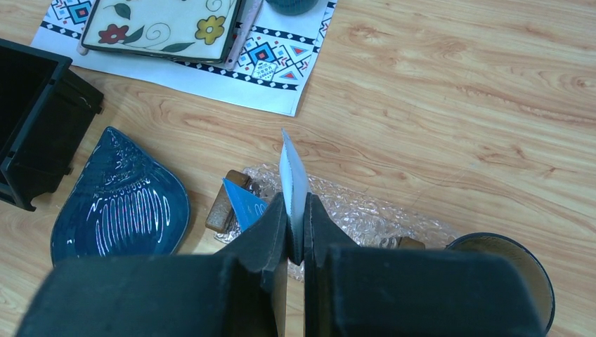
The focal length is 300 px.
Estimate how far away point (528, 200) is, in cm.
33.7
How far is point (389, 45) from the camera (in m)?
0.405
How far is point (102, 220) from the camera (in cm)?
34.8
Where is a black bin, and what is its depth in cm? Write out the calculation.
Pixel: (50, 108)
Edges: (51, 53), (51, 192)
Size in the image = 192 - 53 = 139 px
Real size ~ 16.7 cm
Depth = focal length * real size / size in the image = 300 * 16.7 / 139 = 36.0 cm
